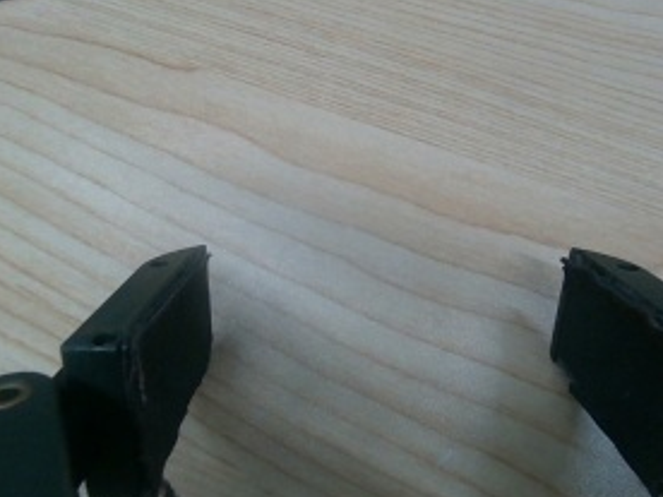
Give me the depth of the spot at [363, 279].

0.115 meters

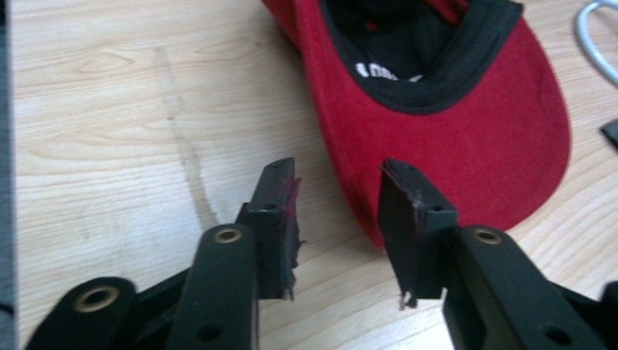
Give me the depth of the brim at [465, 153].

0.186 meters

